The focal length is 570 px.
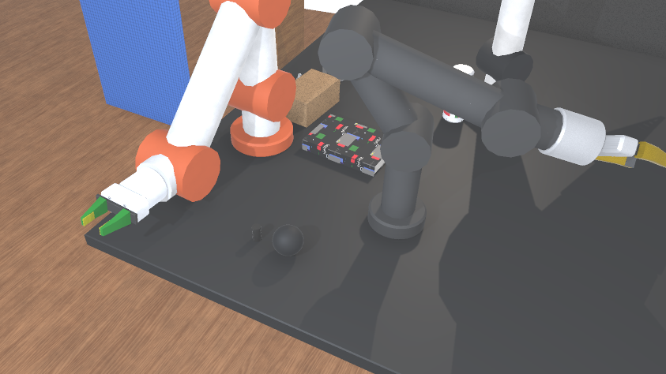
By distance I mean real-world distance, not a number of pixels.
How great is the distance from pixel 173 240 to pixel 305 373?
965mm

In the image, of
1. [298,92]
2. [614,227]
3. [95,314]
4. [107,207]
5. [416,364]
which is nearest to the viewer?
[416,364]

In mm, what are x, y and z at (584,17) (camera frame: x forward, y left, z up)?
(1722, -751, 507)

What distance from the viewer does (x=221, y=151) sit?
4.182 ft

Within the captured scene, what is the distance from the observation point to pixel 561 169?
1264 millimetres

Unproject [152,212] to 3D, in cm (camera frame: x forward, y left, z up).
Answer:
(111.4, 35.3, -5.0)

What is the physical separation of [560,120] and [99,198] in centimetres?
76.0

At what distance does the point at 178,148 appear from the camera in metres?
1.050

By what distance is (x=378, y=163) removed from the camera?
1229 millimetres

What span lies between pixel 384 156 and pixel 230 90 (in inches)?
12.94

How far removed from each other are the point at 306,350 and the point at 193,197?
1.010 meters

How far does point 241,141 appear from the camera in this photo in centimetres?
124.9

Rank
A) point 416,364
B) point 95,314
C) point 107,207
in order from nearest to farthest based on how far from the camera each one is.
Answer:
point 416,364, point 107,207, point 95,314

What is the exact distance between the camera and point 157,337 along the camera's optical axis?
193.9 cm

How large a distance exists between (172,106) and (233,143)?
166.4 centimetres

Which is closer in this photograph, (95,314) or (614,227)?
(614,227)

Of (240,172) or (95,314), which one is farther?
(95,314)

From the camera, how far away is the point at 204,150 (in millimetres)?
1055

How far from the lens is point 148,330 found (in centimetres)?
195.7

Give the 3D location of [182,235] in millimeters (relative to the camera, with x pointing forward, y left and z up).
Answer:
(1069, 282, -91)

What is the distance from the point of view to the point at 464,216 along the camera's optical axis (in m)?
1.136

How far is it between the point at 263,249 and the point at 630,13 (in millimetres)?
1313
